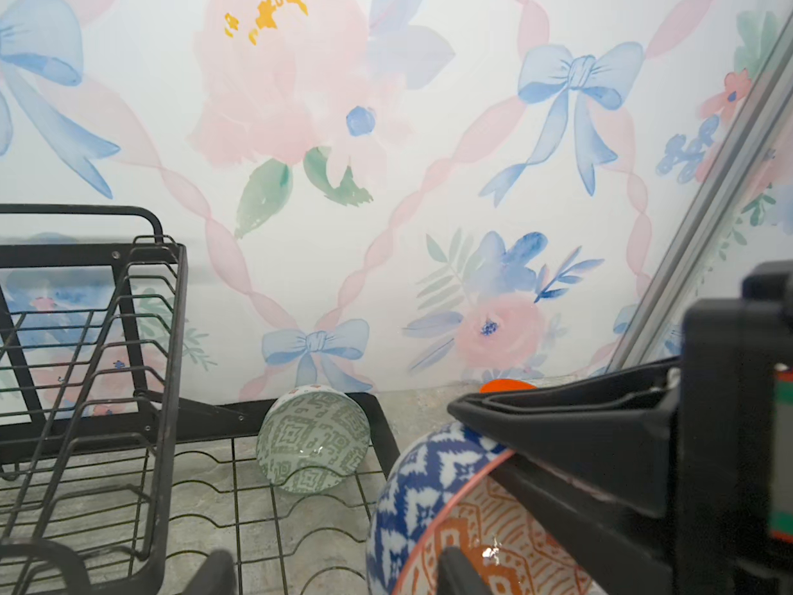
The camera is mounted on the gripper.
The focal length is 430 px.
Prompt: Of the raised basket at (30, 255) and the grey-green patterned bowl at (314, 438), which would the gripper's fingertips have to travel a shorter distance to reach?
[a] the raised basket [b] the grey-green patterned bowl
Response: [a] the raised basket

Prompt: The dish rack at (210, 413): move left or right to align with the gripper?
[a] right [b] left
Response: [a] right

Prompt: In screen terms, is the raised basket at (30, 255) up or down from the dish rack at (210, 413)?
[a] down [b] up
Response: [b] up

